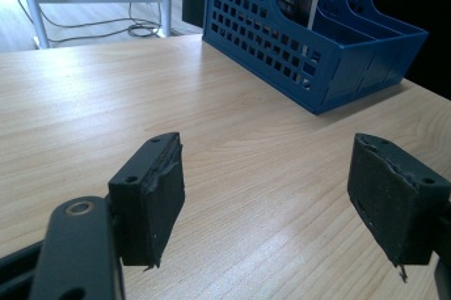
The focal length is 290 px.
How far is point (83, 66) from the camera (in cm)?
34.8
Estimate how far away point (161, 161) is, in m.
0.088
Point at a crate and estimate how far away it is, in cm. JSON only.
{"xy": [329, 63], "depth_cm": 32.7}
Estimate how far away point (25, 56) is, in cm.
33.9
